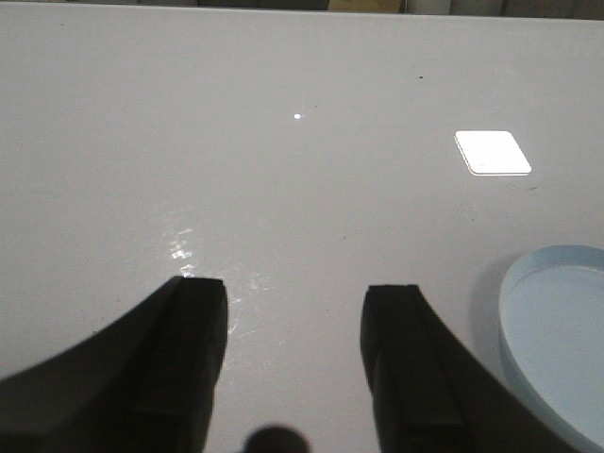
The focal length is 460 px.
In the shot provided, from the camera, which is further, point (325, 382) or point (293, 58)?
point (293, 58)

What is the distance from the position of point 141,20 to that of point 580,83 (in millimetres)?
636

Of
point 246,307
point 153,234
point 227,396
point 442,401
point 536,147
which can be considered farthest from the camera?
point 536,147

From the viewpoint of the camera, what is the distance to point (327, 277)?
0.401 metres

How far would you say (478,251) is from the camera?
1.428 ft

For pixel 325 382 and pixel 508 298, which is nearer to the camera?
pixel 325 382

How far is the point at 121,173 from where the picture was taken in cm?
46.7

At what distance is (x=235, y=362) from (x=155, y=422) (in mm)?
280

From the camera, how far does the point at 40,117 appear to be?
1.688 feet

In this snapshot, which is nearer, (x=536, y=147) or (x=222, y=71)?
(x=536, y=147)

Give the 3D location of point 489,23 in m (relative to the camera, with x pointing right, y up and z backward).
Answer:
(0.305, 0.299, -0.764)

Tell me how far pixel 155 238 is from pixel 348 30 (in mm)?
464

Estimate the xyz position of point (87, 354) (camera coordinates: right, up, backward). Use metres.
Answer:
(-0.036, -0.025, -0.078)

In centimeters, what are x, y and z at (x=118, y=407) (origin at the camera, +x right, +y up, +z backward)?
(-2.9, -3.2, -7.4)

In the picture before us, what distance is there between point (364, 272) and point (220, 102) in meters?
0.285

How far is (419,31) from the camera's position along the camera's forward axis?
72.6 cm

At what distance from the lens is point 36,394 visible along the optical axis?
66mm

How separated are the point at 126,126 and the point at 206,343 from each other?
0.473 meters

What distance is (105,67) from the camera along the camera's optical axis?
59.0 centimetres

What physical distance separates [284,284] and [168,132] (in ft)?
0.765

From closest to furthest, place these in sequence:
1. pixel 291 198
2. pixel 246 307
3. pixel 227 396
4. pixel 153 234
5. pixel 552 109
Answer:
pixel 227 396 < pixel 246 307 < pixel 153 234 < pixel 291 198 < pixel 552 109

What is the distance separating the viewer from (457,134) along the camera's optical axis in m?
0.555

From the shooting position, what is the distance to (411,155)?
1.710 feet
